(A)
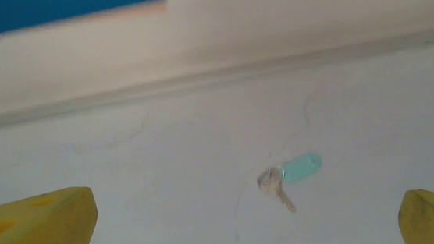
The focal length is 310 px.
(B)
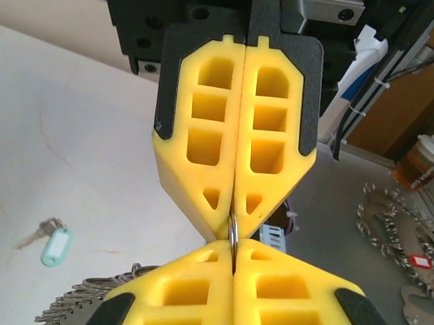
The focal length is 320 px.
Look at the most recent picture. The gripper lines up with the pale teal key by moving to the left.
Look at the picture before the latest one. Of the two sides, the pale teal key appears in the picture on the right.
